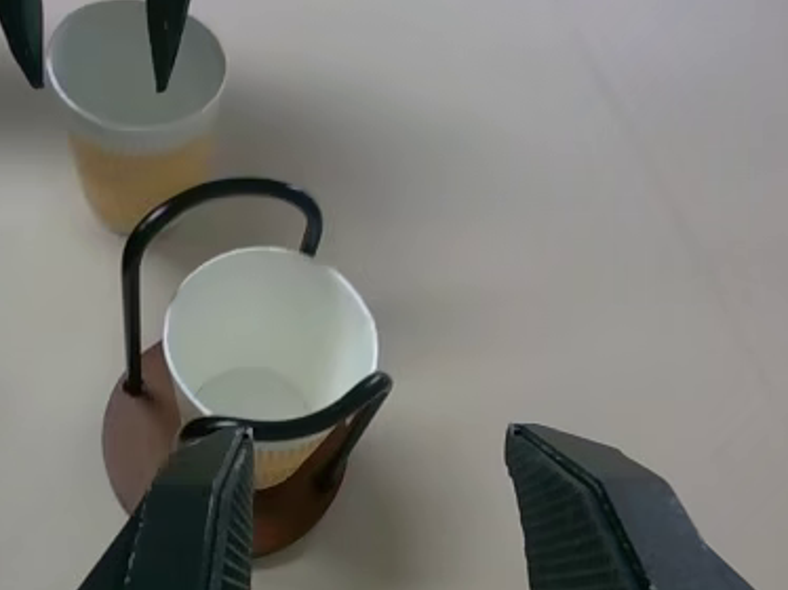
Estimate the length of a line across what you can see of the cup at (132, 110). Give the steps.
Physical span ≈ 7.0 cm
Endpoints: (68, 132), (224, 81)
Span in the image = √((224 - 68)² + (132 - 81)²) = 164 px
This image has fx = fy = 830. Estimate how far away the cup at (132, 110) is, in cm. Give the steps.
Depth = focal length · physical span / span in the image = 830 · 7.0 / 164 = 35.4 cm
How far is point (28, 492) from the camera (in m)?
0.346
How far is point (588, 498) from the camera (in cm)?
7.8
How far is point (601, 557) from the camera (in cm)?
7.3
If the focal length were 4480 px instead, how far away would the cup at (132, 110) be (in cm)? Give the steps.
Depth = focal length · physical span / span in the image = 4480 · 7.0 / 164 = 191.2 cm
